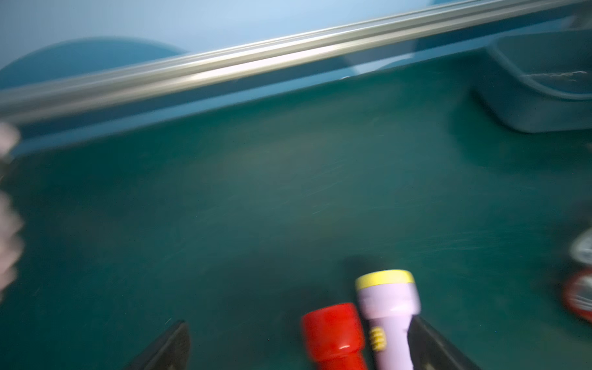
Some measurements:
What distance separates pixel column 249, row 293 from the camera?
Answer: 8in.
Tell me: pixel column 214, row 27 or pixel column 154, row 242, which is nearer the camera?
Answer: Pixel column 154, row 242.
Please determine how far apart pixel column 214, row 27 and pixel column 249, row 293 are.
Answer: 13in.
